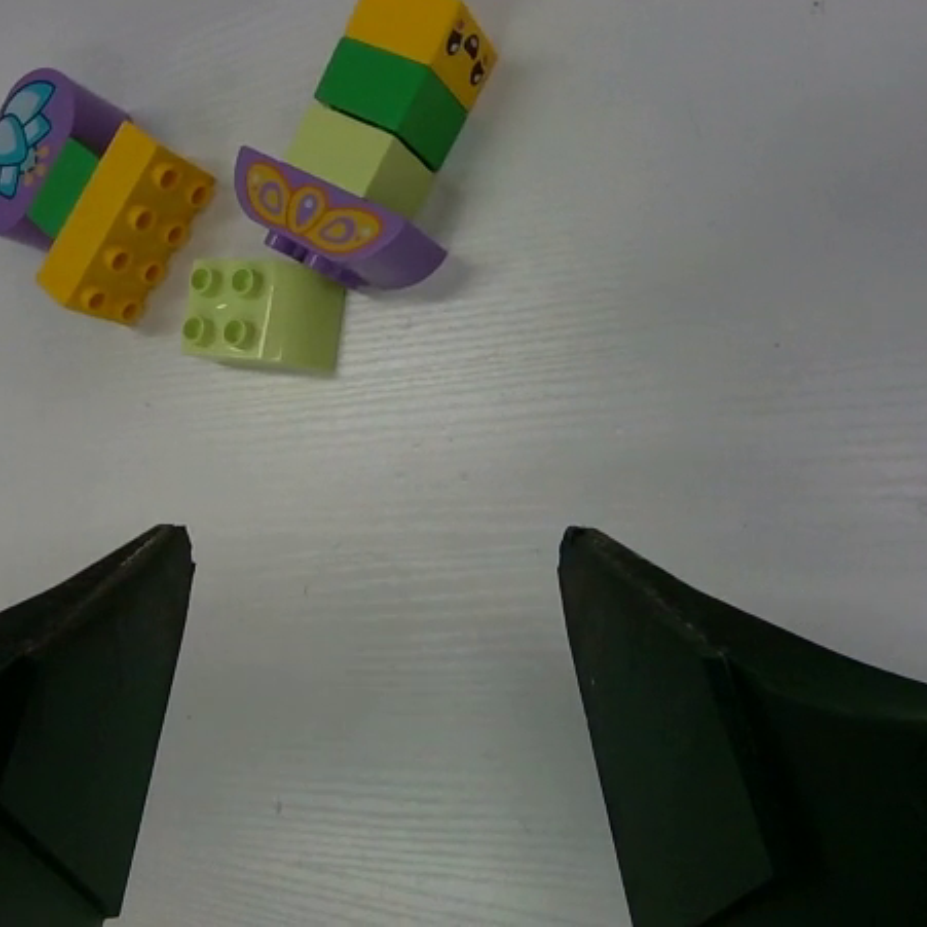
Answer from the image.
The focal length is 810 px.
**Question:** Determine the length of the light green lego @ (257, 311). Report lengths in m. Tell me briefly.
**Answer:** Looks like 0.051 m.

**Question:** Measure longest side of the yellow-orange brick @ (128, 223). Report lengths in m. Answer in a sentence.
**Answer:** My estimate is 0.060 m.

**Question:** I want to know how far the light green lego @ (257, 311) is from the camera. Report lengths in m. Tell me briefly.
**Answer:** Approximately 0.250 m.

